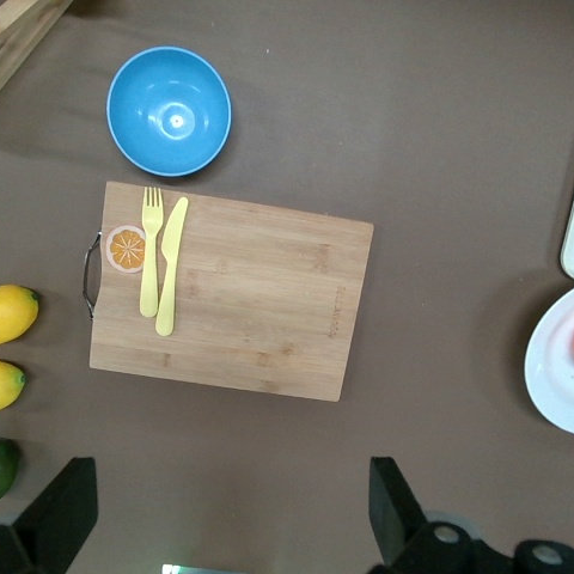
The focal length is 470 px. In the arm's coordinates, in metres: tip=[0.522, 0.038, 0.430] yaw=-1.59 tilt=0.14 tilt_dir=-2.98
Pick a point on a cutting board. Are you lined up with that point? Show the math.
Cutting board: at (268, 275)
Going straight down, the gripper lands at: (246, 267)
Offset right in the picture ≈ 0.027 m
Offset up in the picture ≈ -0.010 m
Picture right, in the arm's axes = (cos(yaw), sin(yaw)) = (cos(-1.59), sin(-1.59)) = (-0.019, -1.000)
Picture up, in the arm's axes = (-sin(yaw), cos(yaw)) = (1.000, -0.019)
Move = offset right × picture right + offset up × picture up = 0.027 × (-0.019, -1.000) + (-0.010) × (1.000, -0.019) = (-0.011, -0.027) m
New position = tip + move = (0.522, 0.038) + (-0.011, -0.027) = (0.511, 0.011) m
Distance to move = √((-0.011)² + (-0.027)²) = 0.029 m
Lined up (within 0.02 m)? 0.029 ≥ 0.02, so no
